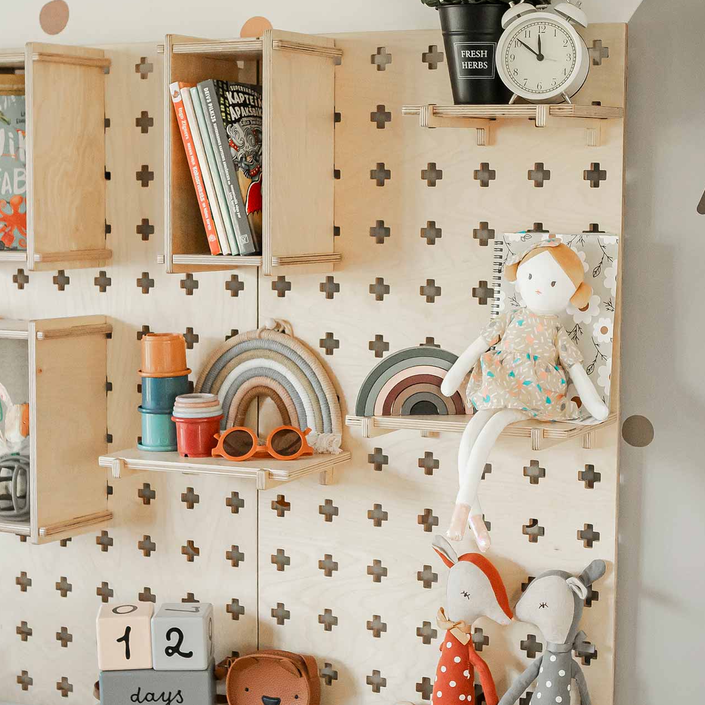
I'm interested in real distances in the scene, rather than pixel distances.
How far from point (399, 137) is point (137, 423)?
0.64m

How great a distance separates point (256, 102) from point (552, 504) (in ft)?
2.40

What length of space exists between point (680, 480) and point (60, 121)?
1.09m

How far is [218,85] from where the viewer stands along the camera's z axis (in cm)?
169

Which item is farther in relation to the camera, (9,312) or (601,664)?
(9,312)

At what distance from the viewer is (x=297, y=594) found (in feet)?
6.22

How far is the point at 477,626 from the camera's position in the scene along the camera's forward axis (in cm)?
180

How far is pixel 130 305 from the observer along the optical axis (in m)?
1.96

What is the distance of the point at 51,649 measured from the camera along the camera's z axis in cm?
205

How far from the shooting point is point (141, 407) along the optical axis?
1.84 meters

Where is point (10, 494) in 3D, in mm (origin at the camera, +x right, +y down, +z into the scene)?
(-559, 233, 1904)

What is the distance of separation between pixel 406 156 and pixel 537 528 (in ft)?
1.92

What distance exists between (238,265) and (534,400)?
456mm

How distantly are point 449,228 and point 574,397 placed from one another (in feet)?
1.02

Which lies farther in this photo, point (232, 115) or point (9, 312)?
point (9, 312)

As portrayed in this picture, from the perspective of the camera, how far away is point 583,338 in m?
1.68

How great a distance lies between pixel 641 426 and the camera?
67.5 inches

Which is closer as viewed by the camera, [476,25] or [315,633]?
[476,25]

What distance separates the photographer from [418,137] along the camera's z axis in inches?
69.9

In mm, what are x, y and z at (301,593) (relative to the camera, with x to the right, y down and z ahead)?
(-82, 386, 1892)

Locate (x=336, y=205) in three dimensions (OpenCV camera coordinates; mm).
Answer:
(-26, -227, 1828)
